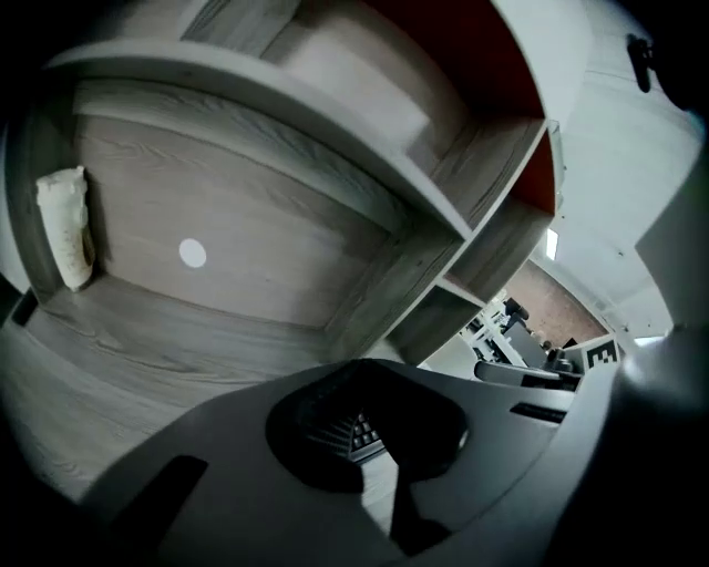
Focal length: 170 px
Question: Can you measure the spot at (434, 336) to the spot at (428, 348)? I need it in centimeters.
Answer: I get 4 cm.

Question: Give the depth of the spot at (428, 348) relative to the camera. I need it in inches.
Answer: Looks like 16 in.

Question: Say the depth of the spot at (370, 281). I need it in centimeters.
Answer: Roughly 30 cm.

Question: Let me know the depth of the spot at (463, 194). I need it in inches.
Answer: 8 in, roughly.

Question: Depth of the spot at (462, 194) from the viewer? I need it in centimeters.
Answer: 19 cm or so.

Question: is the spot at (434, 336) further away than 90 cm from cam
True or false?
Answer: false

